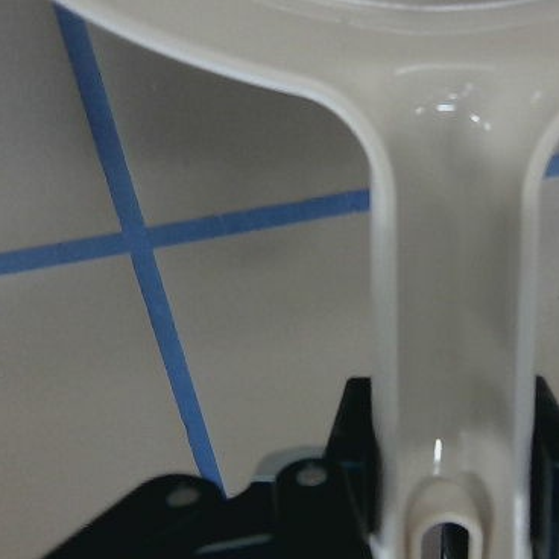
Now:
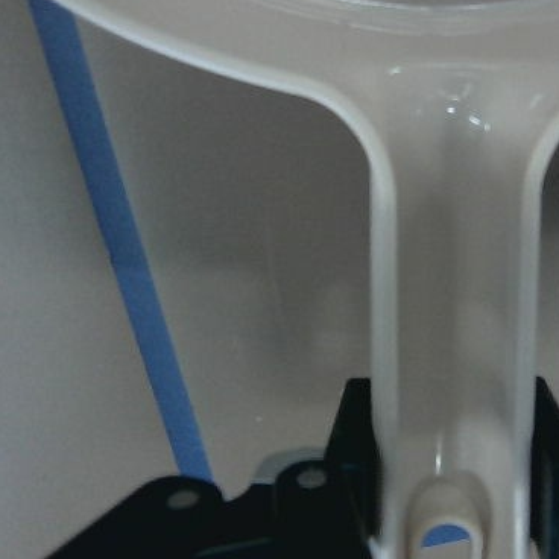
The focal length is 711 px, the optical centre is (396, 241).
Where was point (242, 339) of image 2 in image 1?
hidden
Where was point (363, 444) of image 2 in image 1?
on the gripper
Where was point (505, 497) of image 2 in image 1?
moved
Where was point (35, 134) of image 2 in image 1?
out of view
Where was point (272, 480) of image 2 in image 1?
on the gripper
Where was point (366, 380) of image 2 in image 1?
on the gripper
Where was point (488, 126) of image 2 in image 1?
moved
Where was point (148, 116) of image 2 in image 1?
out of view
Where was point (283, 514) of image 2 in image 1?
on the gripper
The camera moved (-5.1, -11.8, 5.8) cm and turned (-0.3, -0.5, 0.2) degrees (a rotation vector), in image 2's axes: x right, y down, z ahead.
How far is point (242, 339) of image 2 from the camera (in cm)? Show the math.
Same point in image 1: hidden, so can't triangulate
Depth ≈ 21.8 cm
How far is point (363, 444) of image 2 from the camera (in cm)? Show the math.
Same point in image 1: it moves with the camera, so can't triangulate
Depth ≈ 12.5 cm
